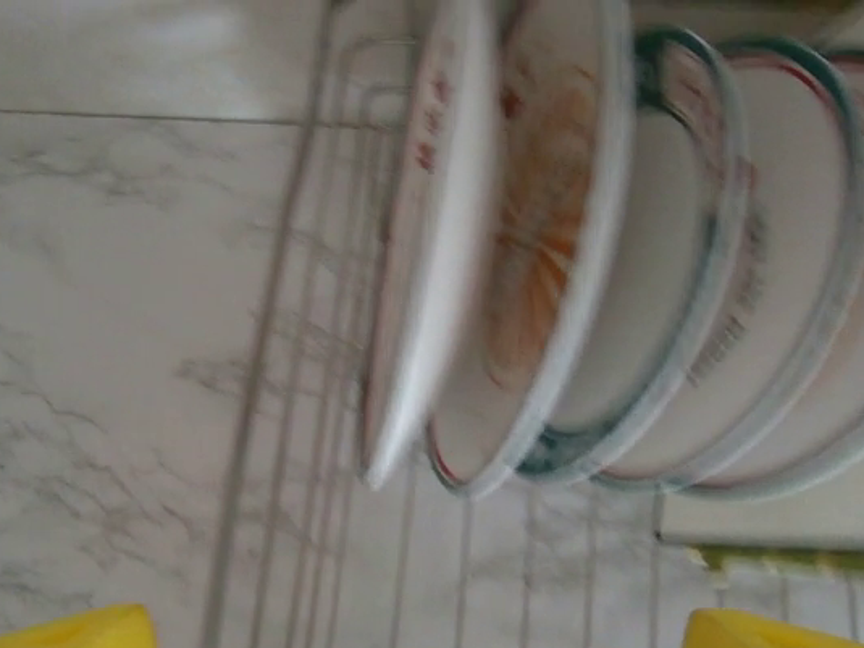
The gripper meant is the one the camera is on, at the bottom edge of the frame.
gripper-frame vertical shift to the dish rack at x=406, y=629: down by 171 millimeters
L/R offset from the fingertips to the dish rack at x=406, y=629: left by 7 millimeters
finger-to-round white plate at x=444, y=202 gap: 110 millimeters
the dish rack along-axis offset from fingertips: 173 millimeters
